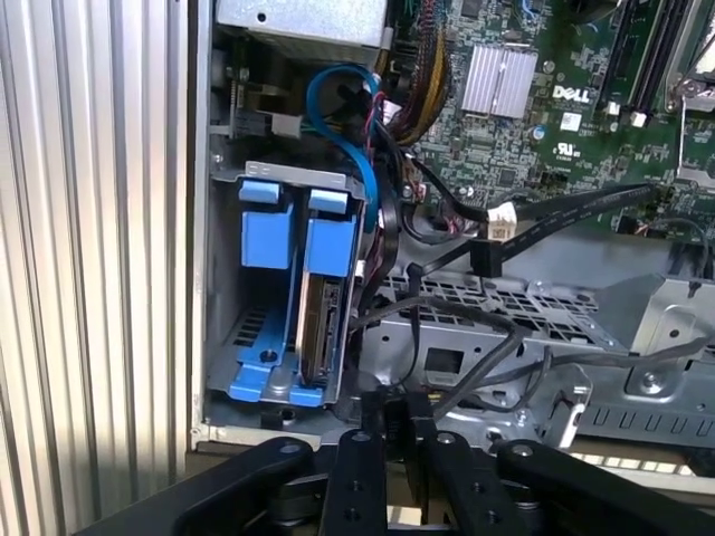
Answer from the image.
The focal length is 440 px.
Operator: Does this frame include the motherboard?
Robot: Yes.
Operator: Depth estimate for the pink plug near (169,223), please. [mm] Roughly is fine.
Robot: Not visible.
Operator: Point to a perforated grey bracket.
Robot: (546,303)
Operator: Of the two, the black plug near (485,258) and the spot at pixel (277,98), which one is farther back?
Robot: The spot at pixel (277,98).
